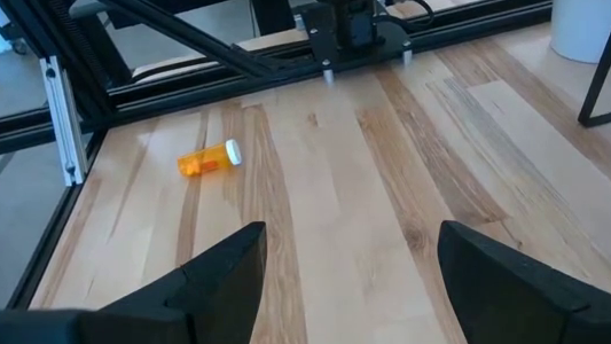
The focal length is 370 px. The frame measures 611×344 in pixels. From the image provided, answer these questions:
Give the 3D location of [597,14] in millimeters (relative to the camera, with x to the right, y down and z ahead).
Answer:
(304, -164, 372)

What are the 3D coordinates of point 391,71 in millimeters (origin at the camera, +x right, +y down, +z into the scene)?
(113, -131, 483)

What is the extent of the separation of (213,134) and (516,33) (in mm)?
422

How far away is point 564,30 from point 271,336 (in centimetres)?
45.1

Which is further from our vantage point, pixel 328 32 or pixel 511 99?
pixel 328 32

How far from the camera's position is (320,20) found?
0.584 m

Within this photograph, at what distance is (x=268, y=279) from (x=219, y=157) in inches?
6.19

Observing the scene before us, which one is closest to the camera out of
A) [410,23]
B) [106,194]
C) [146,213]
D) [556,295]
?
[556,295]

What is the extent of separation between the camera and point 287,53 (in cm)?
53.9

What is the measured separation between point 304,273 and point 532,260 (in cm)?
22.9

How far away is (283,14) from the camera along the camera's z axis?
2.823 ft

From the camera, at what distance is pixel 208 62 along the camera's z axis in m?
0.557

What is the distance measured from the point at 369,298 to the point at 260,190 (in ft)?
0.513

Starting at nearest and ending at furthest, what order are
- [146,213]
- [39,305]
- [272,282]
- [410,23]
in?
[272,282] < [39,305] < [146,213] < [410,23]

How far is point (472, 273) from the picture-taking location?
8.5cm

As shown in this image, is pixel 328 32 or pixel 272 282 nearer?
pixel 272 282

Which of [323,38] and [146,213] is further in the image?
[323,38]

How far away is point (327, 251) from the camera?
302 mm

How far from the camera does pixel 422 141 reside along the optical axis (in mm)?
374

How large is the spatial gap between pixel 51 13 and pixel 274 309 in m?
0.407

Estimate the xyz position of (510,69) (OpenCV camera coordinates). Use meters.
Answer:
(0.246, -0.123, 0.433)

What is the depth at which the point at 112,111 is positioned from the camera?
0.512m

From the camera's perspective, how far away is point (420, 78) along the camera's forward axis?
45.8cm
